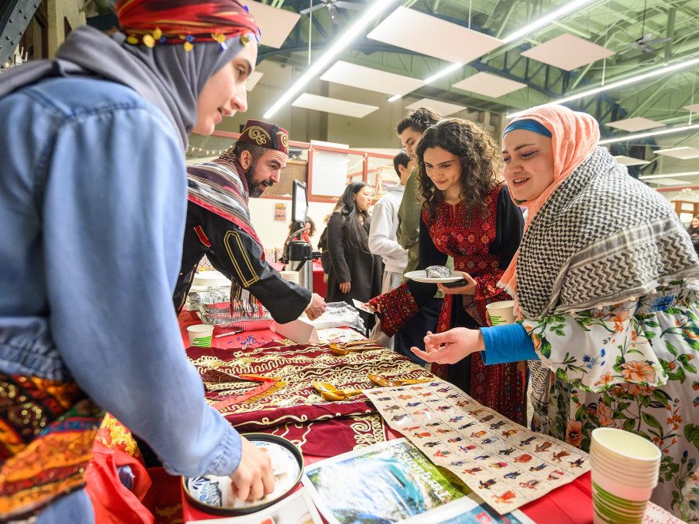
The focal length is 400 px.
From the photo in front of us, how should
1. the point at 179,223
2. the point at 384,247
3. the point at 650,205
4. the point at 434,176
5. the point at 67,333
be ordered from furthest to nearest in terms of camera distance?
1. the point at 384,247
2. the point at 434,176
3. the point at 650,205
4. the point at 179,223
5. the point at 67,333

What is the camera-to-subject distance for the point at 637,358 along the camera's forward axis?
3.02 feet

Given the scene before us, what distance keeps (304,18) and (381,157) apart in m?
6.28

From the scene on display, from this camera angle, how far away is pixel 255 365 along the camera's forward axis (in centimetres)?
145

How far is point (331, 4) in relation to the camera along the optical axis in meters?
5.87

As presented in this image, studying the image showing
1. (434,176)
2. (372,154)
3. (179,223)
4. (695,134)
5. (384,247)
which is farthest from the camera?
(695,134)

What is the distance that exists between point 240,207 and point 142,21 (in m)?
0.94

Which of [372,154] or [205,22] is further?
[372,154]

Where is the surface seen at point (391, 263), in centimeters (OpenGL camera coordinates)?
(33, -1, -312)

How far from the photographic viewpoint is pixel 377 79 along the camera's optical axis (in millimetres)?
8181

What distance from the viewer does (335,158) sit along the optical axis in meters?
5.78

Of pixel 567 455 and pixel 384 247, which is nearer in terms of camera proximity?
pixel 567 455

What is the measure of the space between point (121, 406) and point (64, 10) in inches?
235

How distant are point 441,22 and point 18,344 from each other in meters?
6.71

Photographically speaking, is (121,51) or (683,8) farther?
(683,8)

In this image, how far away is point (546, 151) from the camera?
114 cm

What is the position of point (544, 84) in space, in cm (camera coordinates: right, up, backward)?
(635, 579, -1298)

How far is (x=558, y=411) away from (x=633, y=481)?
23.2 inches

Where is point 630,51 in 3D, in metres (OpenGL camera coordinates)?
(7.88, 5.93, -11.21)

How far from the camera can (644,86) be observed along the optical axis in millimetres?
12705

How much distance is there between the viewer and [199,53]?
61 centimetres

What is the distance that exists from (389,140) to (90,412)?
12.8m

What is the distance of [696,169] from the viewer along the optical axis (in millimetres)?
14435
